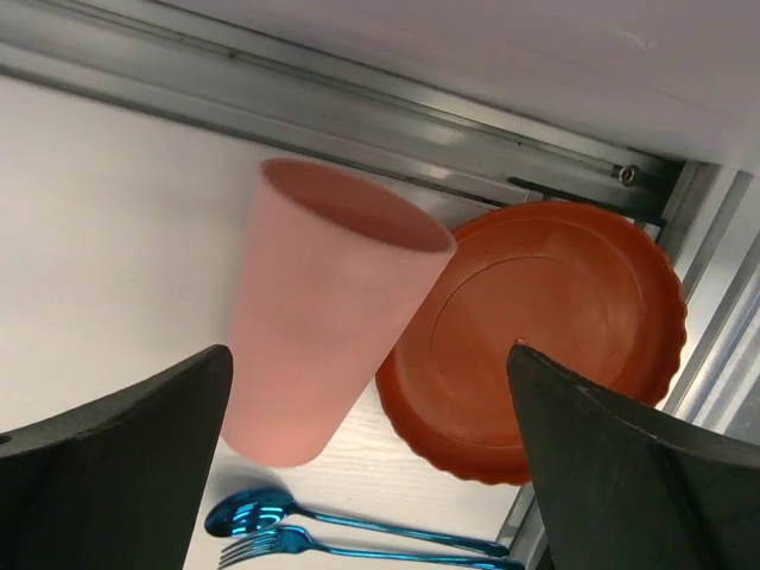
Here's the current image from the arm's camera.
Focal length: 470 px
- For the next grasp on the fork at (276, 539), shift left or shift right? Answer in a sentence.
- Relative to my fingers, the fork at (276, 539) is on my left.
- For the next grasp on the plate at (563, 278), shift left or shift right? Answer in a sentence.
- Relative to my fingers, the plate at (563, 278) is on my right.
- Please estimate how far the plate at (563, 278) lies ahead of the gripper tips along its pointing axis. Report lengths in cm. Answer in a sentence.
- Along where the gripper points, the separation between its tips and the plate at (563, 278) is 9.2 cm.
